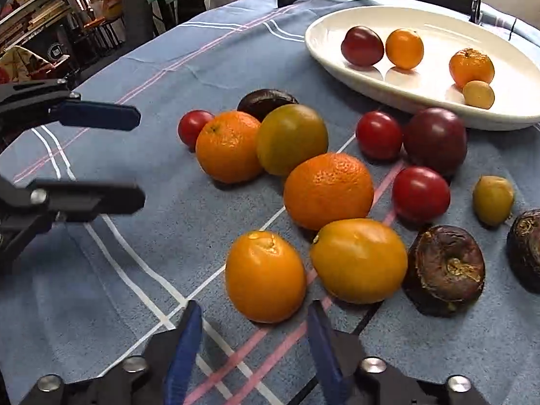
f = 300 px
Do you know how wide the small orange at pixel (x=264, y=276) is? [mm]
about 33 millimetres

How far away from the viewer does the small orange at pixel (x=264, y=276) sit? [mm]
about 110 millimetres

